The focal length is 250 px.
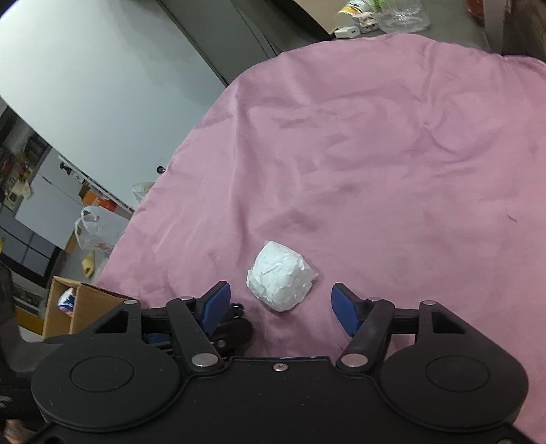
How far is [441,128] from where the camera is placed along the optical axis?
184 mm

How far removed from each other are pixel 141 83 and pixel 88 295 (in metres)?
1.243

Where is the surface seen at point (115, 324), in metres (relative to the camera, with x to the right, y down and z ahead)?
(-0.059, 0.036, 0.072)

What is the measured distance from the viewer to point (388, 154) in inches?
7.85

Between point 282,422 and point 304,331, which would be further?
point 304,331

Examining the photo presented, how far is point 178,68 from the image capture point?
1.126 meters

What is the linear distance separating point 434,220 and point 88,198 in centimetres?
198.0

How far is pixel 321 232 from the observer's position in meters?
0.195

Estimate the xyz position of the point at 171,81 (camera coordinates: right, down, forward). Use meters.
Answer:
(-0.589, -0.777, 1.128)

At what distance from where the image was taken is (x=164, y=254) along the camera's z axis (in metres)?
0.292

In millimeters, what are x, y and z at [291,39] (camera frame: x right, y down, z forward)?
(25, -427, 471)

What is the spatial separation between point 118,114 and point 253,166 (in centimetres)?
114.8

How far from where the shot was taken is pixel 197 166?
34.1 cm

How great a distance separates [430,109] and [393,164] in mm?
81

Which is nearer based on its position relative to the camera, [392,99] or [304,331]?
[304,331]

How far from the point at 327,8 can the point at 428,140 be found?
52.6 cm

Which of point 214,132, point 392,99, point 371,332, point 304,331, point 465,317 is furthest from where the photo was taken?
point 214,132

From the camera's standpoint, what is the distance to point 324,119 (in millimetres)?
256

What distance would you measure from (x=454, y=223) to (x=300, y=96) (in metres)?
0.240

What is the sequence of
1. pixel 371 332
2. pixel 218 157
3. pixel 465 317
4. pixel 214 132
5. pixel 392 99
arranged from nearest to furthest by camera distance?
pixel 371 332 < pixel 465 317 < pixel 392 99 < pixel 218 157 < pixel 214 132

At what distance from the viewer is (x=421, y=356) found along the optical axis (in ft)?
0.173

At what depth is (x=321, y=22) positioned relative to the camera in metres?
0.437

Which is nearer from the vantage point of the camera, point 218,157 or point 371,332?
point 371,332
